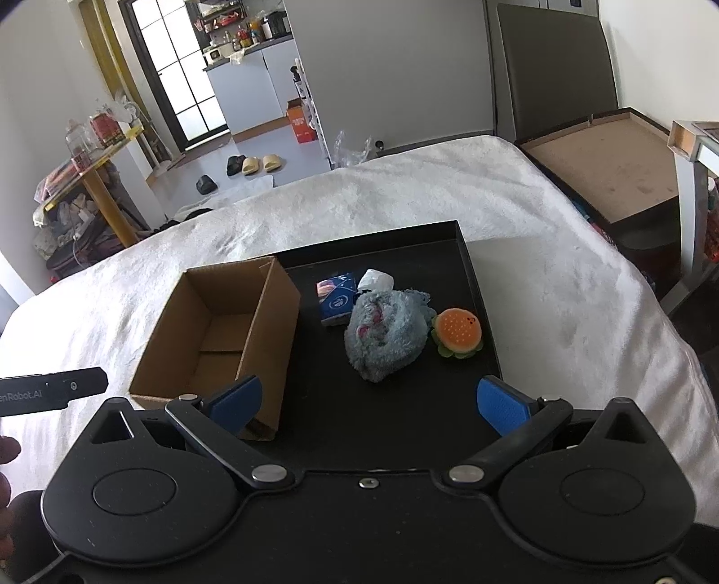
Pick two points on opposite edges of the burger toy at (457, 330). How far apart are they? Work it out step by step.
True span ≈ 5.1 cm
Edges: (457, 307), (457, 359)
Span in pixels = 359 - 307 = 52 px
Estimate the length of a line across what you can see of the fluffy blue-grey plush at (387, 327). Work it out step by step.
True span ≈ 8.9 cm
Edges: (371, 381), (400, 290)
Span in pixels = √((400 - 371)² + (381 - 290)²) = 96 px
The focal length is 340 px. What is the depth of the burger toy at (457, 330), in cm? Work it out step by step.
Depth = focal length × true span / span in pixels = 340 × 5.1 / 52 = 33.3 cm
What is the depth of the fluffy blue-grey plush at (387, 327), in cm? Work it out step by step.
Depth = focal length × true span / span in pixels = 340 × 8.9 / 96 = 31.5 cm
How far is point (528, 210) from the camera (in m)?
0.442
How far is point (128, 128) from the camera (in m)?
0.817
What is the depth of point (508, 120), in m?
1.290
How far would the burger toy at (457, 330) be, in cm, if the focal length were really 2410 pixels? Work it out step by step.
Depth = focal length × true span / span in pixels = 2410 × 5.1 / 52 = 236.4 cm
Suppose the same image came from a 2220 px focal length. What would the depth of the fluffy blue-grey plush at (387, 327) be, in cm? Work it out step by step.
Depth = focal length × true span / span in pixels = 2220 × 8.9 / 96 = 205.8 cm
